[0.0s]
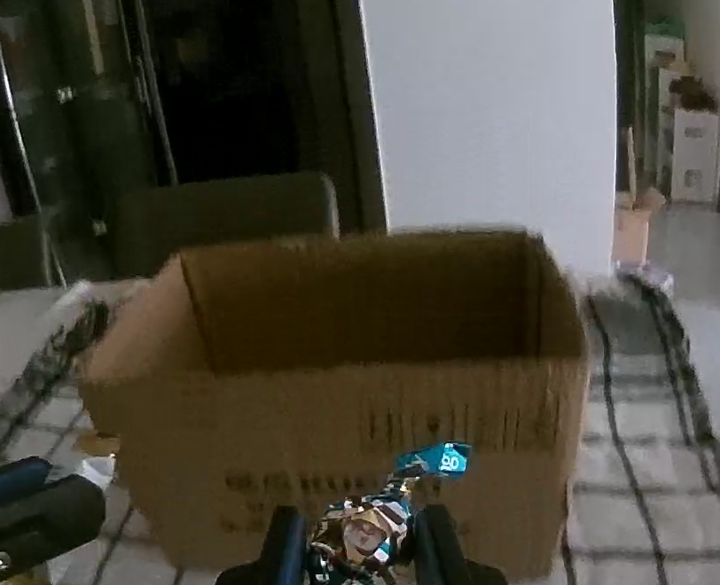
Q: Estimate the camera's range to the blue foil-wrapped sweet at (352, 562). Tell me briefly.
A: Estimated at 9.6 centimetres.
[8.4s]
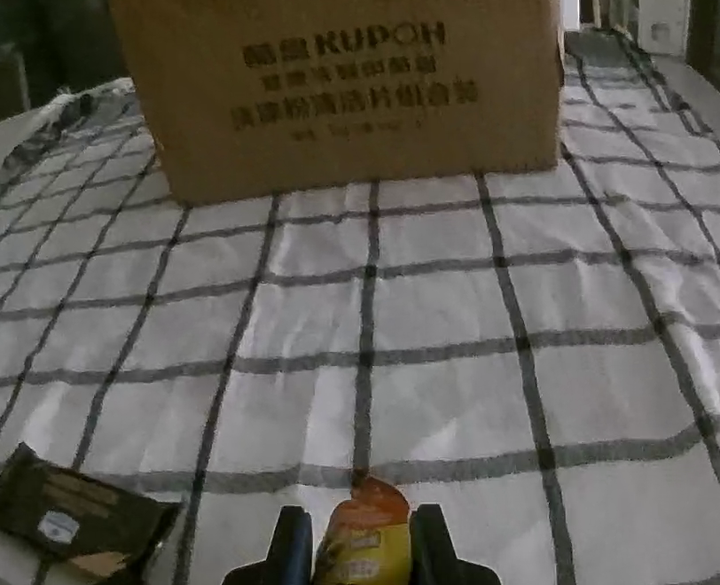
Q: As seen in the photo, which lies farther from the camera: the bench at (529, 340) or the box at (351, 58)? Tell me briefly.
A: The box is deeper.
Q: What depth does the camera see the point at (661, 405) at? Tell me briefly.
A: I'd say 16.7 centimetres.
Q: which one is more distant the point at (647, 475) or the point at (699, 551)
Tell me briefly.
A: The point at (647, 475).
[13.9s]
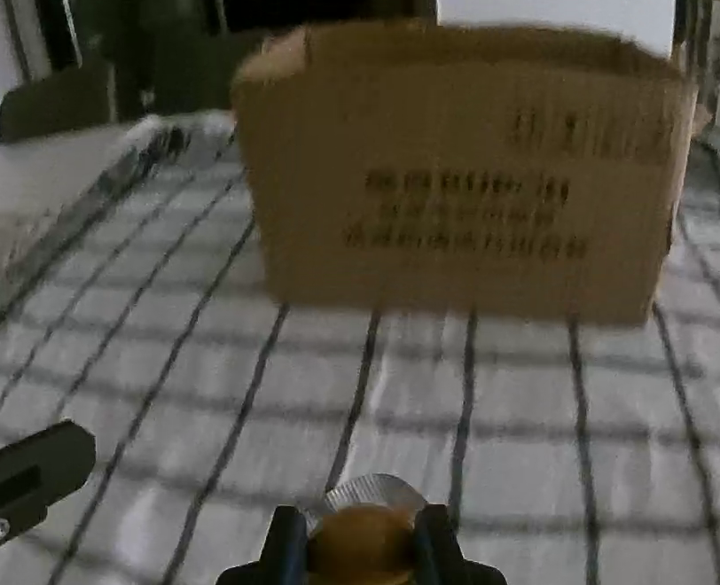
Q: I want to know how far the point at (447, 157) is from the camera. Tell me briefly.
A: Estimated at 25.9 centimetres.
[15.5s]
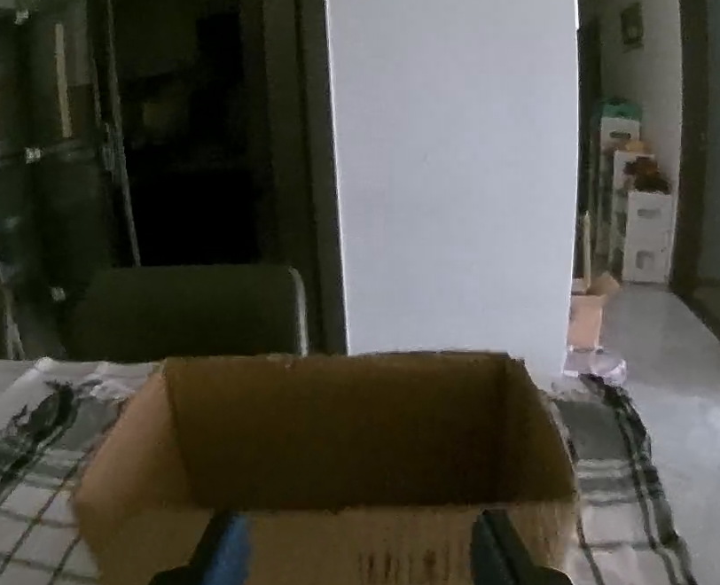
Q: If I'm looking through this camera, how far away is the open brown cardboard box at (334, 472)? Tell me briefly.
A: Roughly 36.1 centimetres.
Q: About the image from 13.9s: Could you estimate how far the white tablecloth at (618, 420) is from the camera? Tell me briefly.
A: I'd estimate 24.4 centimetres.
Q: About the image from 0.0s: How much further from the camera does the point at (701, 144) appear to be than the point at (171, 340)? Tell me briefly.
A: The gap is 244.5 centimetres.
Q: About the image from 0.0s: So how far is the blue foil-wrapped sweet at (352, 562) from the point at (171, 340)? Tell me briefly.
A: Best guess: 26.3 centimetres.
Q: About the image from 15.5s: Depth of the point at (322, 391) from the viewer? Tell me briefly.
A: Roughly 34.1 centimetres from the viewpoint.
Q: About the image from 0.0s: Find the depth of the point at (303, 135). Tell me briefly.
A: Approximately 158.0 centimetres.
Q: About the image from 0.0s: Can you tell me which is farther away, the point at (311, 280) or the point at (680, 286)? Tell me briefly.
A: The point at (680, 286) lies farther out.
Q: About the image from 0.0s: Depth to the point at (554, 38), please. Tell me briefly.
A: 112.3 centimetres.
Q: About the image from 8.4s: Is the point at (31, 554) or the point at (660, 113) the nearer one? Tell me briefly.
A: Looks like the point at (31, 554).
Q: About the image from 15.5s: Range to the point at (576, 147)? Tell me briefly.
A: Maybe 122.4 centimetres.
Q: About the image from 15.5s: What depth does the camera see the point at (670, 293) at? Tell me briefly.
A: Its depth is about 301.9 centimetres.
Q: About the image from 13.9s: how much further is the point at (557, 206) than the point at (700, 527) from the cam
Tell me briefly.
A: Roughly 7.5 centimetres farther from the camera.
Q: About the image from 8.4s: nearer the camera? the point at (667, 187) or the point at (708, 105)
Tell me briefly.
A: Should be the point at (667, 187).
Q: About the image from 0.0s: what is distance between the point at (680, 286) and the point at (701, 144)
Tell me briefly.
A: Straight line: 137.7 centimetres.
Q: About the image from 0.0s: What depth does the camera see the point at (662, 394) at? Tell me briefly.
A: The depth is 38.5 centimetres.
